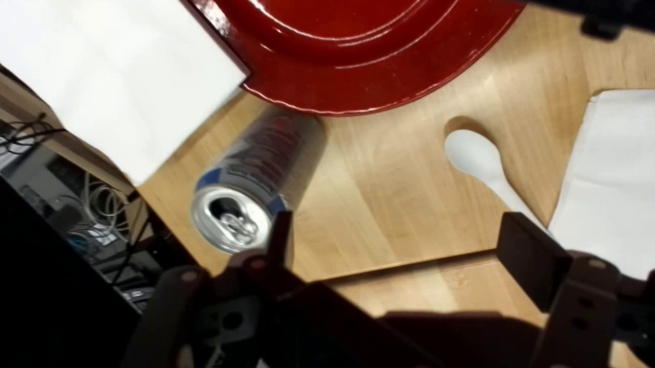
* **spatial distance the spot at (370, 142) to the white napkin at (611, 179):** 18 centimetres
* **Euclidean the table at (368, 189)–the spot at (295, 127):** 10 centimetres
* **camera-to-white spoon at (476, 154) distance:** 29 centimetres
